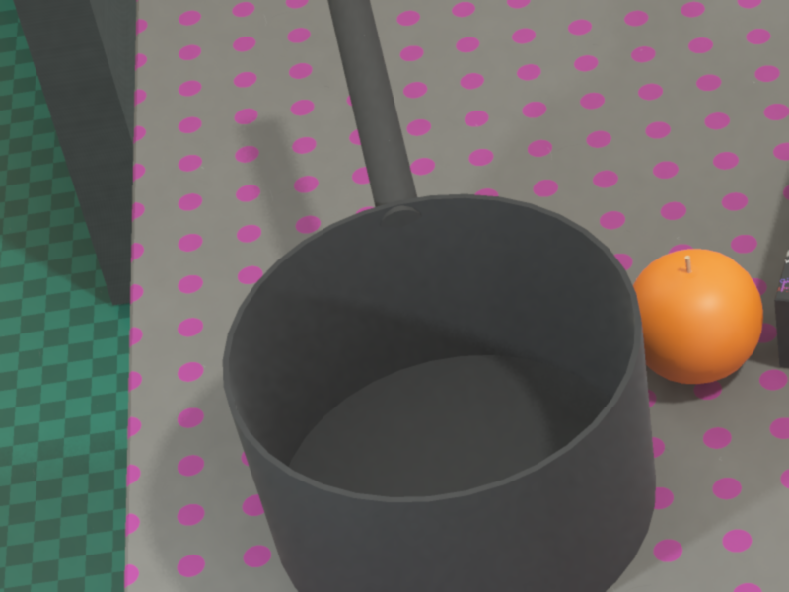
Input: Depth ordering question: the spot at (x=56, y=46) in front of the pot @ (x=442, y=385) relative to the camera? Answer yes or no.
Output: no
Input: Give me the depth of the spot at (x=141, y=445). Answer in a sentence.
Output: The spot at (x=141, y=445) sits about 1.40 m away.
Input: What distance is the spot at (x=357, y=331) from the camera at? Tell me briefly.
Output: 1.37 m from the camera.
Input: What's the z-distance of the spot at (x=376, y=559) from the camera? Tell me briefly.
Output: Somewhere near 1.23 m.
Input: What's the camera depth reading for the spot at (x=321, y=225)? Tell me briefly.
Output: Roughly 1.50 m.
